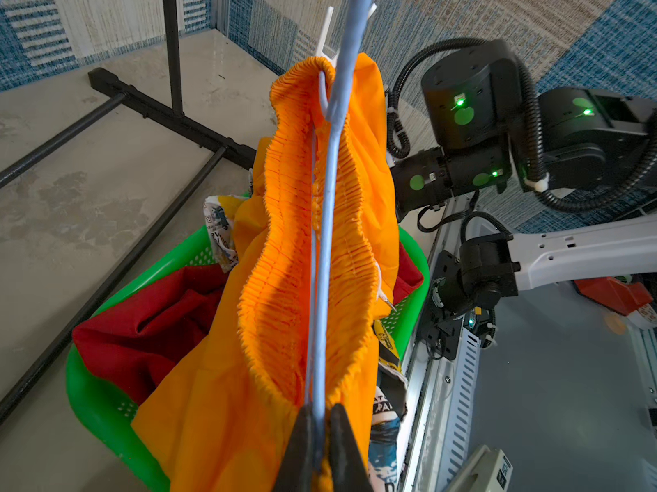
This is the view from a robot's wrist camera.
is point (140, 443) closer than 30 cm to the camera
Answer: Yes.
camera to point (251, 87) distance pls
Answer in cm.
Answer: 55.2 cm.
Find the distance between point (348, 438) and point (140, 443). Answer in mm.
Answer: 226 mm.
